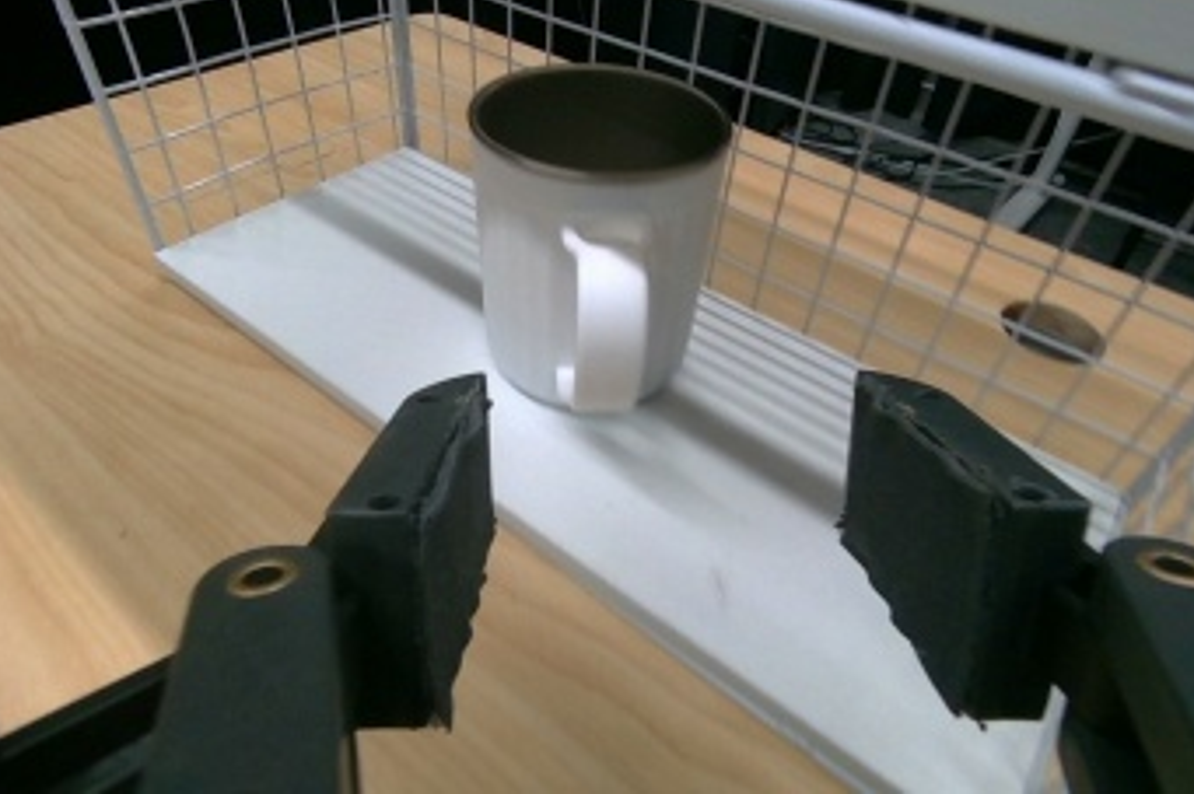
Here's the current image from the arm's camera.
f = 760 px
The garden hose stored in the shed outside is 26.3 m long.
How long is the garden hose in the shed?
The garden hose is 26.3 m long.
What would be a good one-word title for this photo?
Mug
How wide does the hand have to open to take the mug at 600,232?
7.7 centimetres
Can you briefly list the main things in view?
White mug, wire rack, wooden table, black gripper fingers
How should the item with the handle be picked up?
Keep it upright and grip it gently by the handle or the sides.
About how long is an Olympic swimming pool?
An Olympic swimming pool is 50 metres long.
